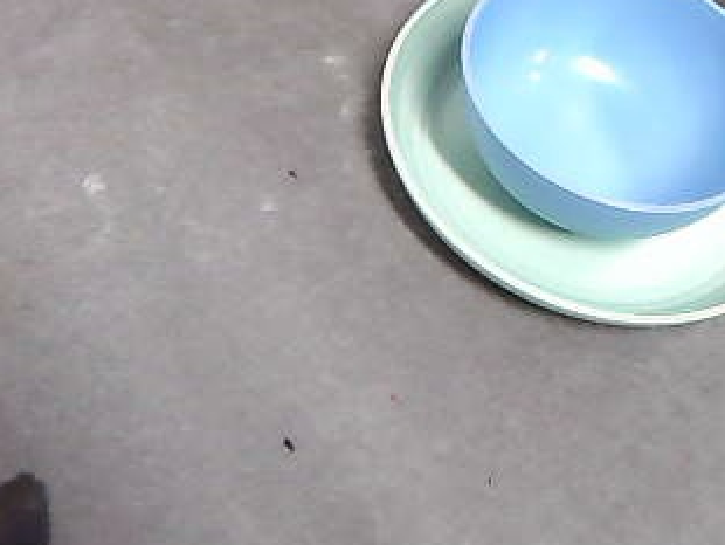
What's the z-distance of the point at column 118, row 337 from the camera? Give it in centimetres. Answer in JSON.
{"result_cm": 40.1}
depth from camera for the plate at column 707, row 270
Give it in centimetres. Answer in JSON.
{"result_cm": 44.5}
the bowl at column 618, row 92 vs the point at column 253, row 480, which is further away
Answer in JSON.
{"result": "bowl at column 618, row 92"}
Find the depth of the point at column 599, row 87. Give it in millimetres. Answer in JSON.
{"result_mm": 490}
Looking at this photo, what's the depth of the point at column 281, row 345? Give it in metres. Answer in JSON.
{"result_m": 0.407}
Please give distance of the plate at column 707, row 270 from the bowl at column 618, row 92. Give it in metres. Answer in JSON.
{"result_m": 0.097}
